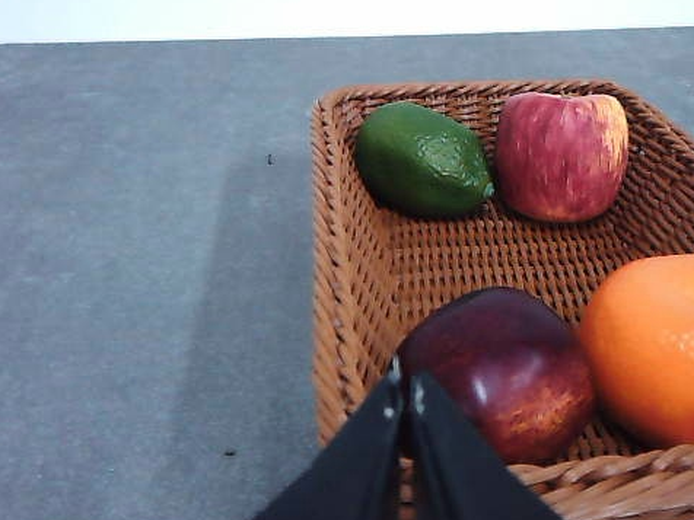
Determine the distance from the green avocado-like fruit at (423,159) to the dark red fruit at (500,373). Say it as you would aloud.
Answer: Seventeen centimetres.
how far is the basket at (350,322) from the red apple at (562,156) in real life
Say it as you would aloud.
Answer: Sixteen centimetres.
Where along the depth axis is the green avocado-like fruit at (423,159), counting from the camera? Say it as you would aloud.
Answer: Thirty-four centimetres.
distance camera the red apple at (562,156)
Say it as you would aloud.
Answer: Thirty-two centimetres.
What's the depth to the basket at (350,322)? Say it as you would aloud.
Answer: Twenty-two centimetres.
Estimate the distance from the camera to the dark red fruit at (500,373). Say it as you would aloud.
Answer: Nineteen centimetres.
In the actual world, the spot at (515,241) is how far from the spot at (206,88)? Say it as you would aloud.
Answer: Thirty-four centimetres.
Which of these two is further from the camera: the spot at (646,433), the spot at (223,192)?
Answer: The spot at (223,192).
